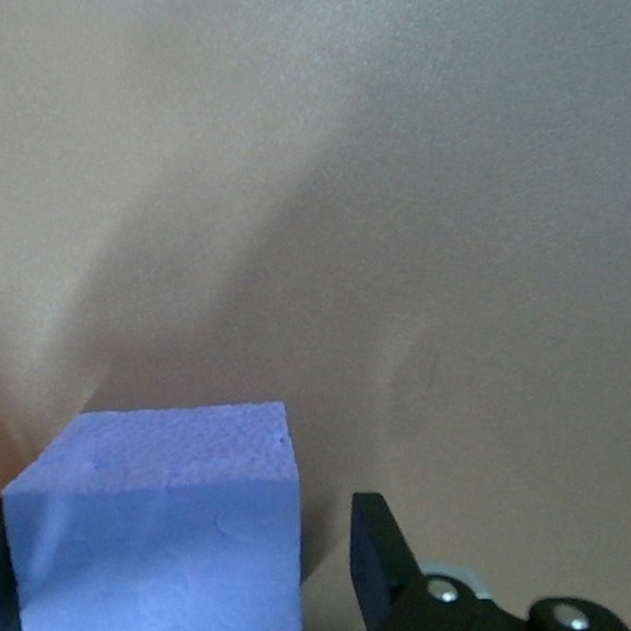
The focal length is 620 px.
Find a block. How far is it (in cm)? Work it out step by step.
Location: (152, 526)
Endpoints: (11, 544), (299, 538)
Size in pixels = sqrt((299 - 11)**2 + (544 - 538)**2) = 288 px
Physical size ~ 5.9 cm
Depth = focal length * physical size / size in pixels = 620 * 5.9 / 288 = 12.7 cm
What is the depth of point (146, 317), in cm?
18.0
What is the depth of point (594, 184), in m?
0.17
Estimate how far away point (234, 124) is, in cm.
17.2
